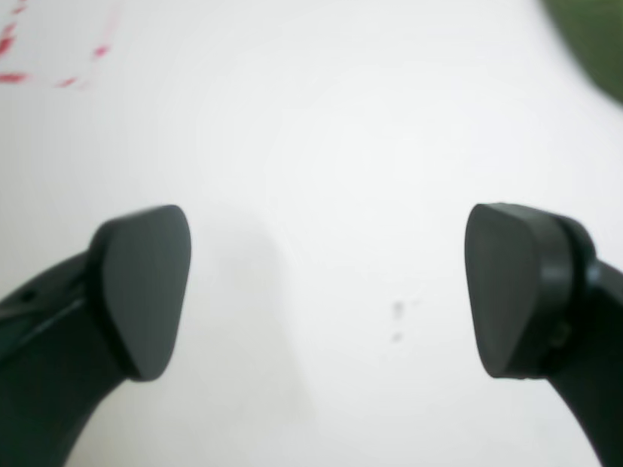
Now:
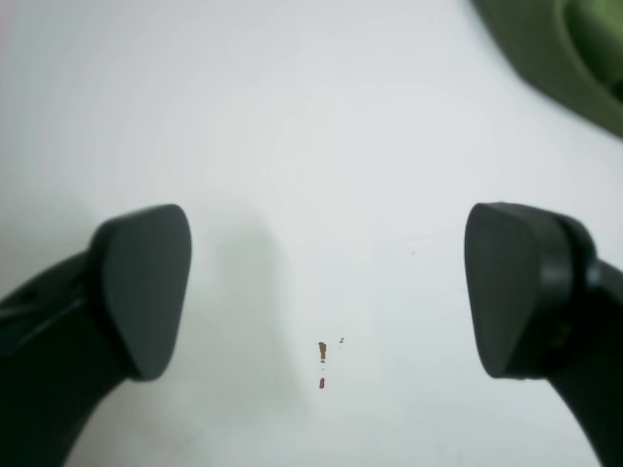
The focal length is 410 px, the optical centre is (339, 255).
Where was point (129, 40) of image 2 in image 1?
[228, 29]
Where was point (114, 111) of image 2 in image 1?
[211, 88]
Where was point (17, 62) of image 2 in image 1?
[129, 41]
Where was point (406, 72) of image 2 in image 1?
[480, 75]
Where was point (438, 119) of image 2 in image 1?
[509, 118]
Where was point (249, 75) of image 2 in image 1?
[334, 67]
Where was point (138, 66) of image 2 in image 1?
[235, 52]
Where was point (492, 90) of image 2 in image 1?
[562, 97]
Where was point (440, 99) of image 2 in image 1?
[511, 100]
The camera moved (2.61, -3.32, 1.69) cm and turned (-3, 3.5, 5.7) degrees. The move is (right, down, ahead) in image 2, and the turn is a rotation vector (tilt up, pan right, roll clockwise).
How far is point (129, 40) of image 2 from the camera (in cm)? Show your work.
In image 1: (228, 29)
Lens distortion: small
Corrected for the turn = (228, 29) rotated by (3, -3.5, -5.7) degrees = (172, 9)
Disparity in x = 172 − 129 = 43 px
Pixels from centre = 172 − 339 = -167 px
Depth = (focal length × move right − pixels from centre × move ahead) ÷ disparity = (410 × 2.61 − (-167) × 1.69) ÷ 43 = (1070.1 − (-282.23)) ÷ 43 = 1352.33 ÷ 43 = 31.4 cm
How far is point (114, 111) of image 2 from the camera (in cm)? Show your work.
In image 1: (211, 88)
Lens distortion: small
Corrected for the turn = (211, 88) rotated by (3, -3.5, -5.7) degrees = (162, 74)
Disparity in x = 162 − 114 = 48 px
Pixels from centre = 162 − 339 = -177 px
Depth = (focal length × move right − pixels from centre × move ahead) ÷ disparity = (410 × 2.61 − (-177) × 1.69) ÷ 48 = (1070.1 − (-299.13)) ÷ 48 = 1369.23 ÷ 48 = 28.5 cm
